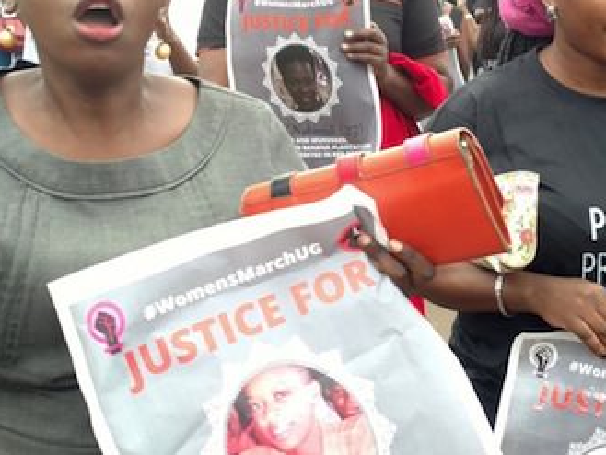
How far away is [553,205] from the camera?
2.14 m

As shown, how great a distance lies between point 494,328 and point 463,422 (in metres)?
0.89

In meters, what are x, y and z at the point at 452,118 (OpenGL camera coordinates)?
(0.31, 0.23, -2.30)

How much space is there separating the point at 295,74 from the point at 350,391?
2.23 metres

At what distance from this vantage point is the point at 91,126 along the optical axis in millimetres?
1560

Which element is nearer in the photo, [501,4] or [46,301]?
[46,301]

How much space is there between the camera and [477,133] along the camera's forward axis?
2254 mm

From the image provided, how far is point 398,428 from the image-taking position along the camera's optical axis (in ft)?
4.63

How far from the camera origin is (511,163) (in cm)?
220

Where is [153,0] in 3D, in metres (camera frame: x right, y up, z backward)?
(-0.21, 0.31, -1.54)

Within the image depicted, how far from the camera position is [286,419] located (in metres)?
1.39

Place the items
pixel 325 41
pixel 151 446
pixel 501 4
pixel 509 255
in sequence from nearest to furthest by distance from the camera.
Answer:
pixel 151 446, pixel 509 255, pixel 501 4, pixel 325 41

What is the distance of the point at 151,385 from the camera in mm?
1375

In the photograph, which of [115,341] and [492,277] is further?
[492,277]

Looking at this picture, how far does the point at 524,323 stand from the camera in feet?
7.39

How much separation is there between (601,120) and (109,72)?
112cm

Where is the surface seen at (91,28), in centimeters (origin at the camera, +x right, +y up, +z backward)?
(-28, 26, -148)

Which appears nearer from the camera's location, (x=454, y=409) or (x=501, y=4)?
(x=454, y=409)

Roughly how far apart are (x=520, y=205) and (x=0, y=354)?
1.00m

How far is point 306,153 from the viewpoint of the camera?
11.6 ft

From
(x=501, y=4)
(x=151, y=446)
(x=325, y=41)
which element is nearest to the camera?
(x=151, y=446)

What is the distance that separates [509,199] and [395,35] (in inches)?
65.9

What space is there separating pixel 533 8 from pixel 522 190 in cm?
68
